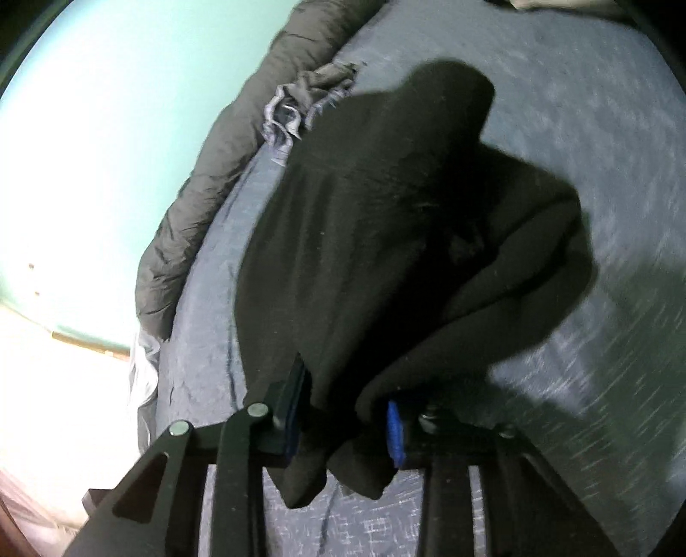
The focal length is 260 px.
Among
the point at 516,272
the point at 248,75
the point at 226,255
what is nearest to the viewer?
the point at 516,272

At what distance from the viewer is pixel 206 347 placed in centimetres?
48.5

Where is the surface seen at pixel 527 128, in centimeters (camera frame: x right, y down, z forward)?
(12.2, -10.8, 11.6)

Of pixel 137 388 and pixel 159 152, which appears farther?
pixel 137 388

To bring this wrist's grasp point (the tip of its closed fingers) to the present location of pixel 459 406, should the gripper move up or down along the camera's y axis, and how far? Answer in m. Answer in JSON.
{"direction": "down", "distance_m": 0.023}

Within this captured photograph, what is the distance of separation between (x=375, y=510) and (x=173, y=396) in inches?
32.05

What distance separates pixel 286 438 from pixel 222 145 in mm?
895

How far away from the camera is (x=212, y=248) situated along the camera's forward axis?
0.715 metres

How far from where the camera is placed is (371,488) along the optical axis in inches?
4.09

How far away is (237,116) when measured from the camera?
646mm

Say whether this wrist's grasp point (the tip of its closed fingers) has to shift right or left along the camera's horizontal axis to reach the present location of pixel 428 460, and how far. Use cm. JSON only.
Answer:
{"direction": "right", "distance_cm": 2.2}

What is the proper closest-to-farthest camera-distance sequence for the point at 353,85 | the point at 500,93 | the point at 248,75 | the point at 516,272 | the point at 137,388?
1. the point at 516,272
2. the point at 500,93
3. the point at 353,85
4. the point at 248,75
5. the point at 137,388

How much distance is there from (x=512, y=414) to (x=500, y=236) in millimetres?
83

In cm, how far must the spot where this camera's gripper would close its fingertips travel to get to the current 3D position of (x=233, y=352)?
29.8

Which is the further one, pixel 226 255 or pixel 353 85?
pixel 226 255

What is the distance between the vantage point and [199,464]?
0.058 m

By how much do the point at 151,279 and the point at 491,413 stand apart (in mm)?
1156

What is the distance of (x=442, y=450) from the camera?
0.059m

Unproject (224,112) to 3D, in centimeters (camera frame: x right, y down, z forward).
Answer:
(-40.8, -61.7, 67.8)

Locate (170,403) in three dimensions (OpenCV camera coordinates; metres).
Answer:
(-0.579, 0.374, 0.688)

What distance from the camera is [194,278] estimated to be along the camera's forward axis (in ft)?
2.673

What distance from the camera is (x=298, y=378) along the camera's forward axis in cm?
9.7

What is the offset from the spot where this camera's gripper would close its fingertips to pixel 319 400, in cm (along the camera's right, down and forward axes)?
(-1.0, 0.6, -3.2)

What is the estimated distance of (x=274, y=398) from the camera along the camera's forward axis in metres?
0.085

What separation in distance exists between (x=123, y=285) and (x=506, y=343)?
5.651 feet

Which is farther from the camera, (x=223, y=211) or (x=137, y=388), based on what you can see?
(x=137, y=388)
